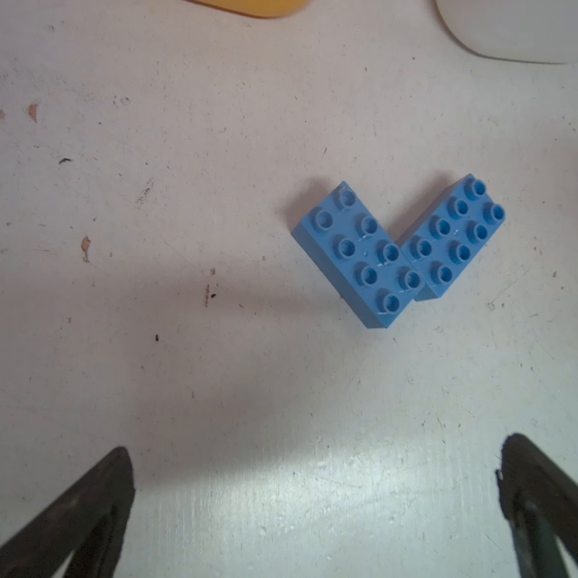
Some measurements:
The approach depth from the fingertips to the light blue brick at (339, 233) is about 86 mm.
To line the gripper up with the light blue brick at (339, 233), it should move 26 mm right and 38 mm up.
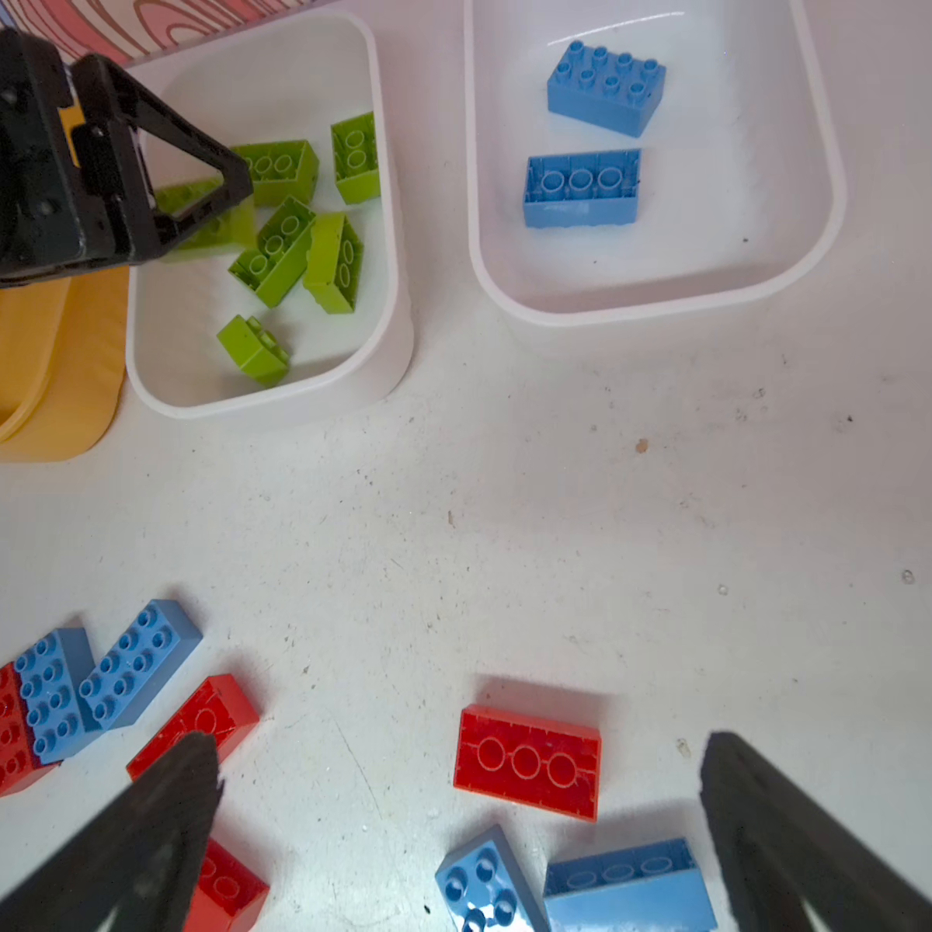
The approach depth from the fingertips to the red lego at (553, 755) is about 92 mm.
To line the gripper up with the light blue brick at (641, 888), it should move 75 mm right and 146 mm down.
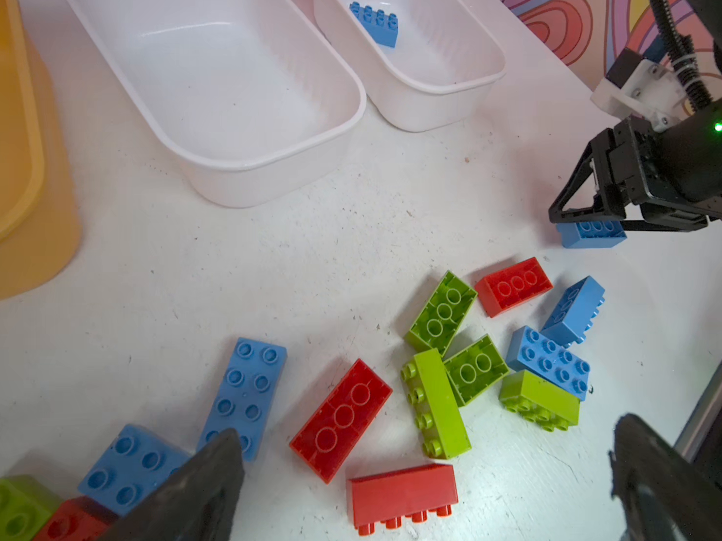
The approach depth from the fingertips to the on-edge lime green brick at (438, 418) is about 88 mm.
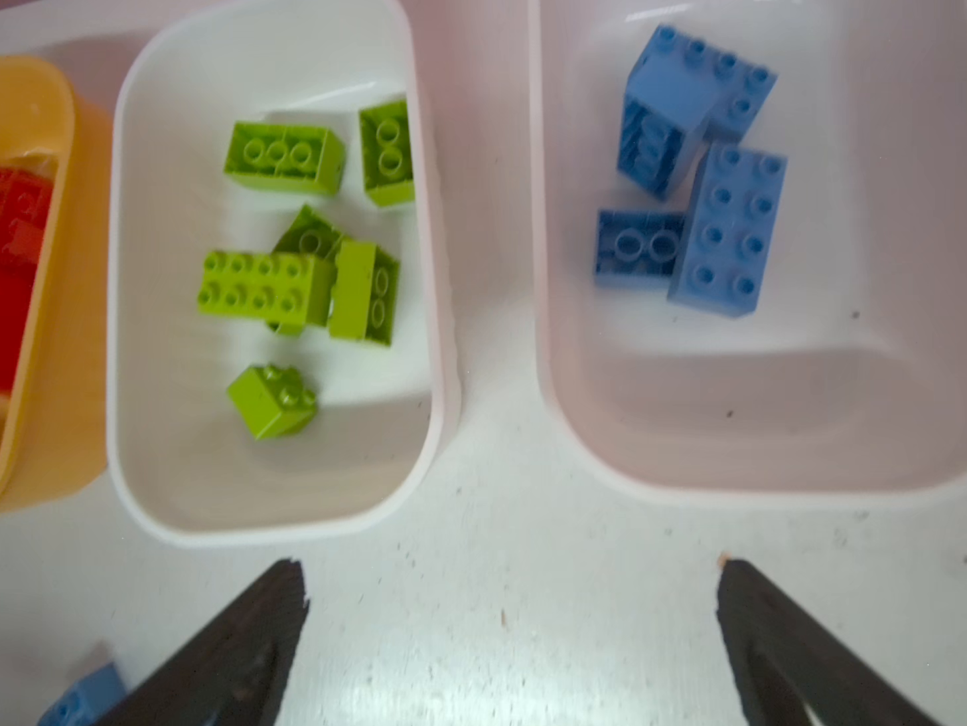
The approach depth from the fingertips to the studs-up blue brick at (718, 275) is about 111 mm.
